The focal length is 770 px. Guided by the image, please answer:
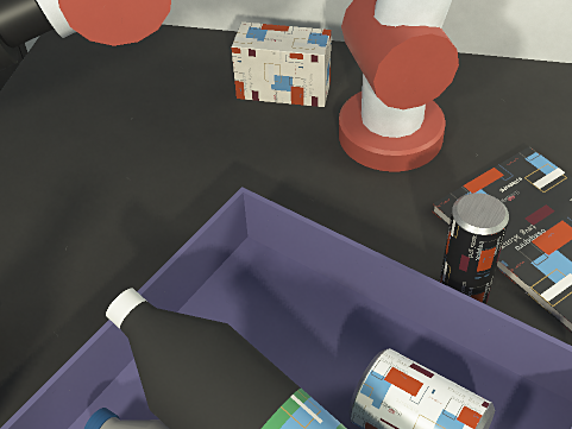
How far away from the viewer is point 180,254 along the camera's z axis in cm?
77.0

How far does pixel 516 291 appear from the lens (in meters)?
0.82

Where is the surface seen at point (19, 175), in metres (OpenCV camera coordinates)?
(-0.323, -0.048, 0.962)

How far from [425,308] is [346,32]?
1.110 feet

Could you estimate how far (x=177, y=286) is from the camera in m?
0.79

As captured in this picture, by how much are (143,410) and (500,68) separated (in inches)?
26.64

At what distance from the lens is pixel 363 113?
944 mm

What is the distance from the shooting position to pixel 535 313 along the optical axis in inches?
31.39

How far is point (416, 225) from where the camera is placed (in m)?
0.89

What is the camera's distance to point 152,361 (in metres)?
0.59

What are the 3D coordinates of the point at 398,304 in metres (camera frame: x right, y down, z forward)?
(0.116, 0.092, 0.790)

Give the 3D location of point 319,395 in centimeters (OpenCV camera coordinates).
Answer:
(3.2, 17.2, 74.1)

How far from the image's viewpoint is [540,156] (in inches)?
36.84

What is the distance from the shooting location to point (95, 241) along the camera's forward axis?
2.904 ft
